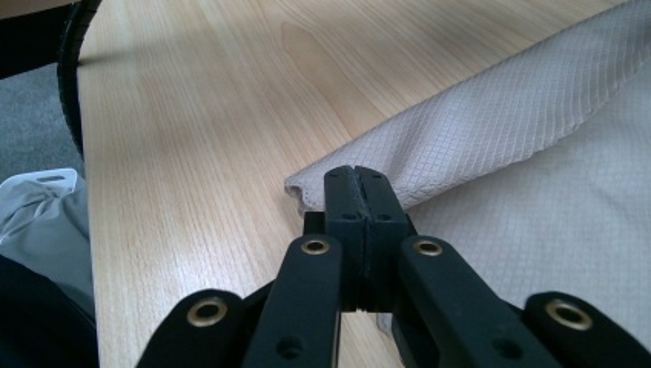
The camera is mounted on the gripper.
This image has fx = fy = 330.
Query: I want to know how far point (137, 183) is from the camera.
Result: about 16.2 centimetres
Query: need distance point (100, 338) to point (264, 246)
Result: about 6.8 centimetres
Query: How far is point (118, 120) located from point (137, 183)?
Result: about 5.1 centimetres
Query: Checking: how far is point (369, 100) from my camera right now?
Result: about 18.5 centimetres
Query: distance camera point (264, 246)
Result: about 13.9 centimetres
